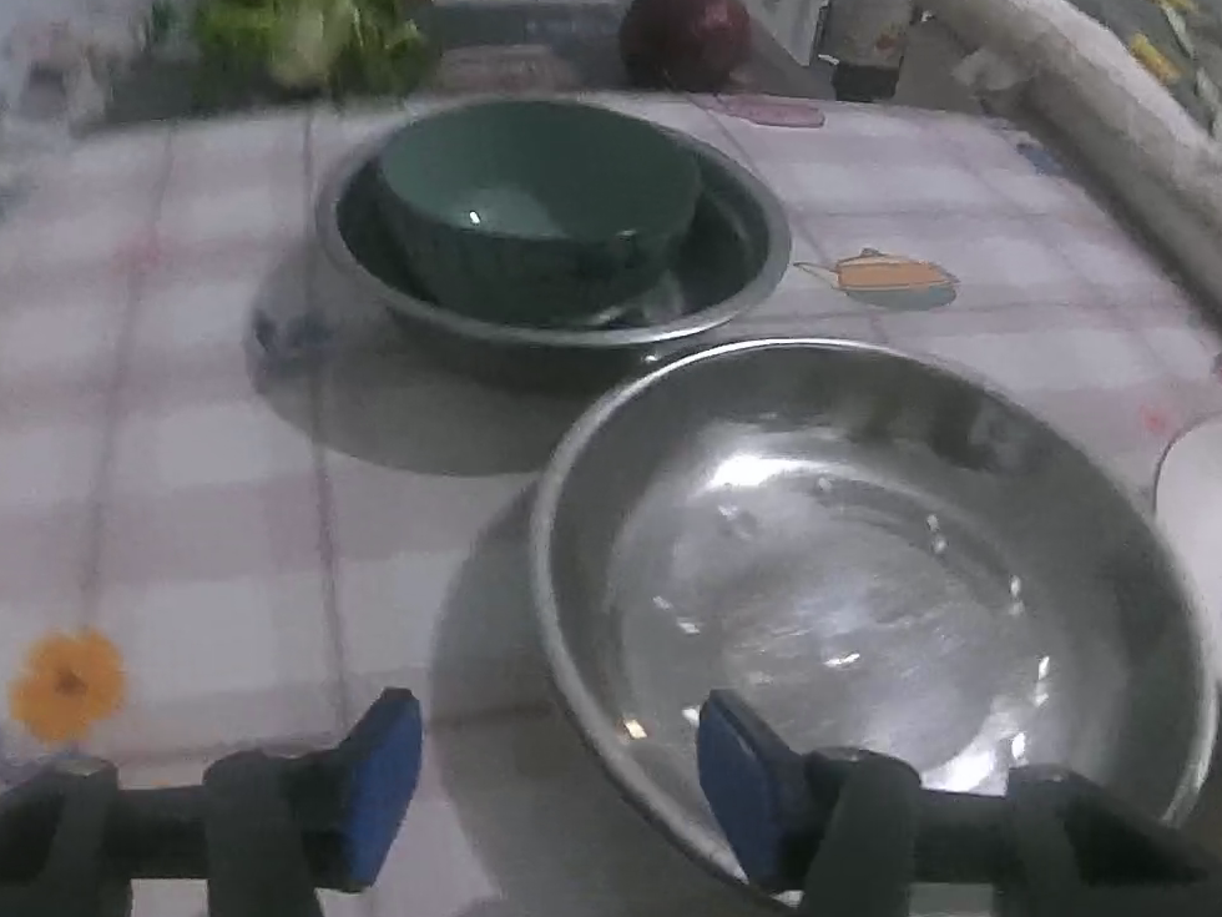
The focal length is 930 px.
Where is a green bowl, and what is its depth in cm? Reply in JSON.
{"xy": [519, 241], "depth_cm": 28.5}
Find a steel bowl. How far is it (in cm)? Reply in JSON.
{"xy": [837, 534], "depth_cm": 26.9}
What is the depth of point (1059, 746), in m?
0.215
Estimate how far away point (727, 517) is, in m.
0.276
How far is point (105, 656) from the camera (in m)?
0.237
